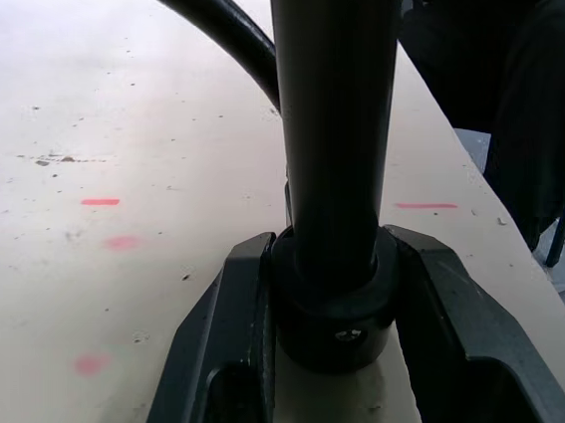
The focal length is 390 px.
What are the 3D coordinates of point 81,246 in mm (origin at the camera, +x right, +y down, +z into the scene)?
(-56, 10, 111)

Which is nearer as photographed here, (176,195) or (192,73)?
(176,195)

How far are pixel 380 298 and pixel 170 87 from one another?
13.9cm

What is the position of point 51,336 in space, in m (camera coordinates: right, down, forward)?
(-0.053, 0.029, 0.092)

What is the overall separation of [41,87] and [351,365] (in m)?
0.17

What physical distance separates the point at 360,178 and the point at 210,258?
0.203ft

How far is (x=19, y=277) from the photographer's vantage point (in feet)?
0.34

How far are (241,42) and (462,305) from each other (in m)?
0.06

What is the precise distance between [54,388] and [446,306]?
0.265 ft

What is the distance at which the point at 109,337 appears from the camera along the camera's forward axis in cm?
9.3

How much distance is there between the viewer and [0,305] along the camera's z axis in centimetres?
9.8

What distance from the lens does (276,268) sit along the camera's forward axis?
7.7 cm

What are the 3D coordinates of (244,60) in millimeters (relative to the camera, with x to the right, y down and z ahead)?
(-7, -29, 76)

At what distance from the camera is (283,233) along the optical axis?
3.39 inches

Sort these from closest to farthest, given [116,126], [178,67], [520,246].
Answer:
[520,246] < [116,126] < [178,67]

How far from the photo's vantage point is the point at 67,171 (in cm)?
13.2

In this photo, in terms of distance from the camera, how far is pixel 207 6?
7.1 cm

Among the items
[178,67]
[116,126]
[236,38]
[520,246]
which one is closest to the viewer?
[236,38]

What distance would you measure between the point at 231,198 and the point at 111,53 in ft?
0.38

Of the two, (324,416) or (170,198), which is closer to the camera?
(324,416)

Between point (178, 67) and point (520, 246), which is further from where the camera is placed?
point (178, 67)

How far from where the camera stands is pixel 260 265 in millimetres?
75

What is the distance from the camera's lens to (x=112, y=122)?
0.15m
